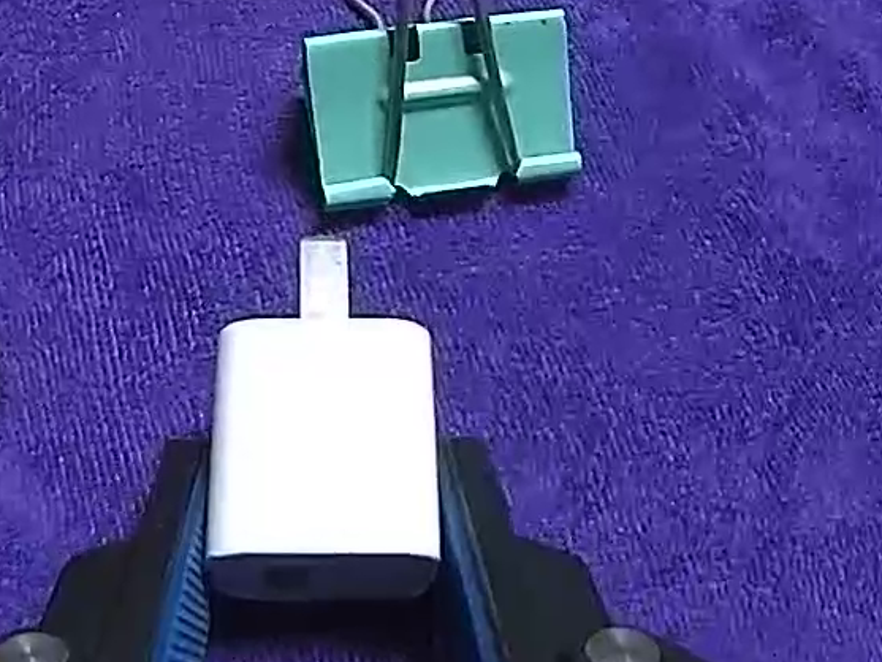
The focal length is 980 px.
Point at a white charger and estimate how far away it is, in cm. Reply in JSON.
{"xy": [320, 399], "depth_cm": 10.8}
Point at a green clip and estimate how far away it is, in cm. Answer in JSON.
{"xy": [426, 106], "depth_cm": 14.6}
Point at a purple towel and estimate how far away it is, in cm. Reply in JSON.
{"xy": [874, 365], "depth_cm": 13.4}
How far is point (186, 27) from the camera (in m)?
0.17
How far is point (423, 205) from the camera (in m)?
0.15
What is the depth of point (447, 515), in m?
0.10
